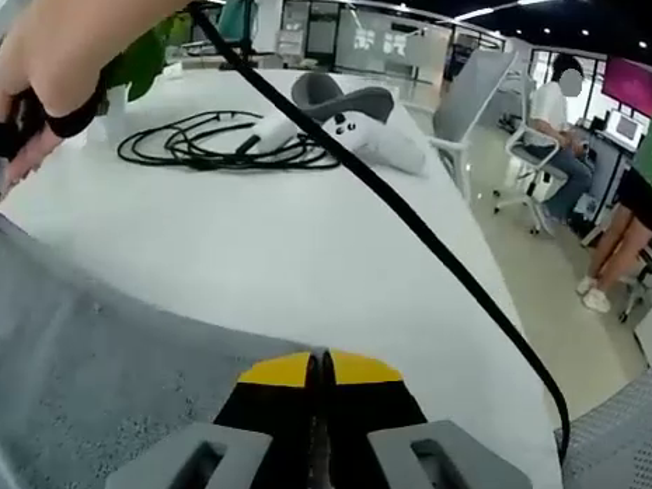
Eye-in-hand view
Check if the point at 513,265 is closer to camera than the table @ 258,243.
No
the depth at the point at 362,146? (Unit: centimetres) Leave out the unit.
33.9
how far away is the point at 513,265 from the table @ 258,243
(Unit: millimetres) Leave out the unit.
1789
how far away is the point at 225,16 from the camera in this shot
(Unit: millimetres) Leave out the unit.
1121
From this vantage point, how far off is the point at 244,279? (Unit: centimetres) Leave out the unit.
18.5
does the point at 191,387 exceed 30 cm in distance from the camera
No
